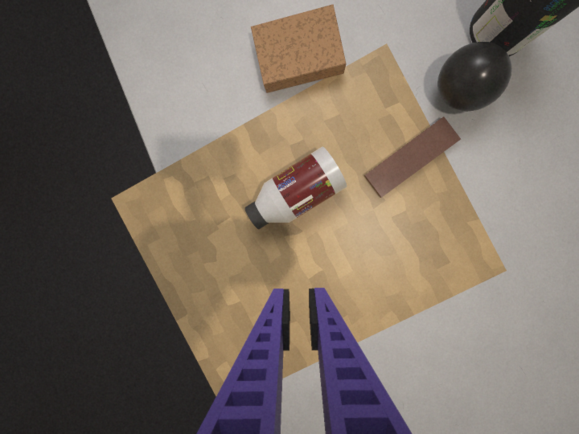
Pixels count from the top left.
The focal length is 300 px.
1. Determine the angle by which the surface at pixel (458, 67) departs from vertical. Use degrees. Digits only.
41
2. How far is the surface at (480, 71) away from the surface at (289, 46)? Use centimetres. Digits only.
19.6
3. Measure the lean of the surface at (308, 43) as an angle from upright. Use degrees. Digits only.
90
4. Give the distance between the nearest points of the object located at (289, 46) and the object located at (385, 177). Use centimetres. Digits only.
11.1
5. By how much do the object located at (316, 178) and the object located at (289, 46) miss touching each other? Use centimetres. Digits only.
8.3
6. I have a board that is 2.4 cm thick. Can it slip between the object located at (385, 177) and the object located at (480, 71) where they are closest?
no
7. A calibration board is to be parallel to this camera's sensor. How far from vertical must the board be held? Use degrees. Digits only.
86
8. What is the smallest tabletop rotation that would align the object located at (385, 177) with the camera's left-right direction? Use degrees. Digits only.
37
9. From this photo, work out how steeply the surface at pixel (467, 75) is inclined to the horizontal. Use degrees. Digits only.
37
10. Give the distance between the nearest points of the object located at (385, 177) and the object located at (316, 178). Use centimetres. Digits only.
2.8
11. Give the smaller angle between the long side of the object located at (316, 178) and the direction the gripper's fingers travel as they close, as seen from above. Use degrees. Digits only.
30
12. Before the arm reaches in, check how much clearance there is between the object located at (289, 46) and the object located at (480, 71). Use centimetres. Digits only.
10.0
